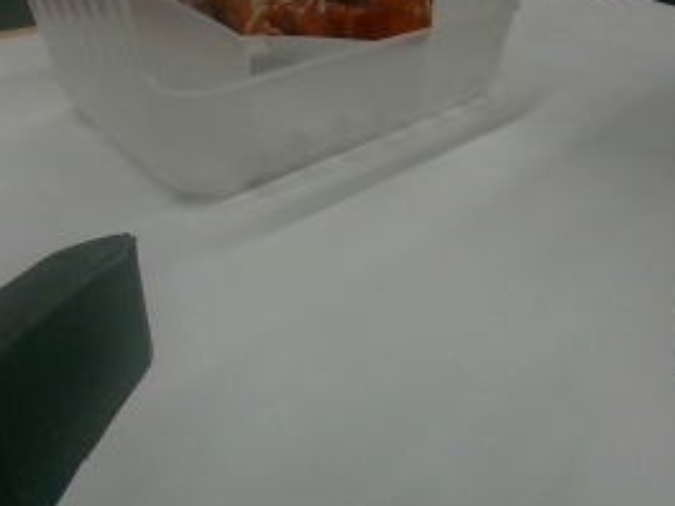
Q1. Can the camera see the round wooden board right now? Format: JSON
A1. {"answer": false}

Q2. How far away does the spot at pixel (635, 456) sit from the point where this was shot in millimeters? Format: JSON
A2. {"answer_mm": 148}

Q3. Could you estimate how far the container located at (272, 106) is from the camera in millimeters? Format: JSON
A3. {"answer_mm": 223}

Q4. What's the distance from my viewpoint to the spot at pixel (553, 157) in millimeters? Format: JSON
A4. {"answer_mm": 287}

